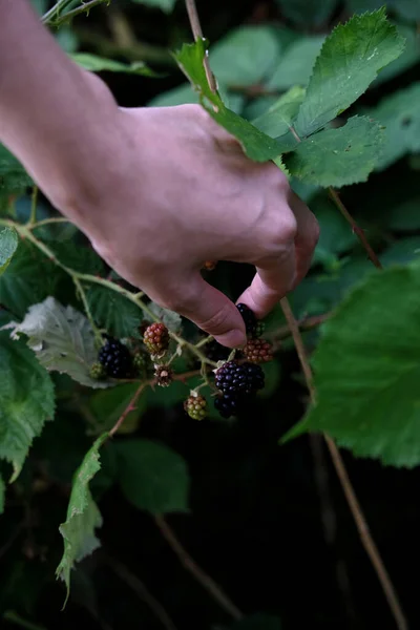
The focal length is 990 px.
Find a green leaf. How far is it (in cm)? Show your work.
Position in the image: (80, 516)
Endpoints: (65, 602), (101, 436)
Size in the image = sqrt((101 - 65)^2 + (602 - 436)^2) = 170 px
Real size: about 8.5 cm
Distance from the camera = focal length * real size / size in the image = 990 * 8.5 / 170 = 49.5 cm
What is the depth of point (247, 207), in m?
0.404
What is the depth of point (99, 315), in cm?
55.6
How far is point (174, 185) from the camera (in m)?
0.390
